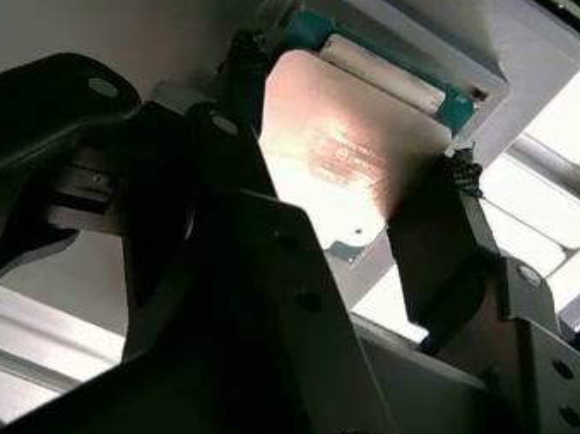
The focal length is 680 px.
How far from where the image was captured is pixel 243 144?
0.11 metres

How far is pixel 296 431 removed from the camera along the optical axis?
0.210 feet

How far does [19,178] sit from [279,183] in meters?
0.07

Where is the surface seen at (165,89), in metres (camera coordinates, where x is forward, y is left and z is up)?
(0.122, 0.023, 0.023)

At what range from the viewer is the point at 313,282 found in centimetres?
8.3

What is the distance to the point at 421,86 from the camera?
0.455ft

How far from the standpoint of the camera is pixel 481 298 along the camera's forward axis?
12.2 centimetres

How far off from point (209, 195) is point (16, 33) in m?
0.09

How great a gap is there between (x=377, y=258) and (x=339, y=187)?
0.165ft

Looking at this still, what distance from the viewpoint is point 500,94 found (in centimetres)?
15.1

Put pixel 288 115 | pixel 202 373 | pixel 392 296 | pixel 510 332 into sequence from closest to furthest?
1. pixel 202 373
2. pixel 510 332
3. pixel 288 115
4. pixel 392 296

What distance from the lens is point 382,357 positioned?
0.284 ft

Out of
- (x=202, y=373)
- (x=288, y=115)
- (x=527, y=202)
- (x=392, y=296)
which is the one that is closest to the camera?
(x=202, y=373)

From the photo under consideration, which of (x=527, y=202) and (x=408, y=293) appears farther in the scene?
(x=527, y=202)

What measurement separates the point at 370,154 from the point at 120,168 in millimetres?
61

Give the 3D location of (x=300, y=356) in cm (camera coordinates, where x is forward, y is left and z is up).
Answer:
(7.1, -0.1, -1.4)

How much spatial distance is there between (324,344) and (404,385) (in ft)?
0.05

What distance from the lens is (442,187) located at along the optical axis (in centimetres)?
14.5

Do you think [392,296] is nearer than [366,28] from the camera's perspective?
No

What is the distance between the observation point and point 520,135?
0.592 ft

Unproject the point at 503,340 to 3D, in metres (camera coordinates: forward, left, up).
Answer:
(0.101, -0.031, -0.018)
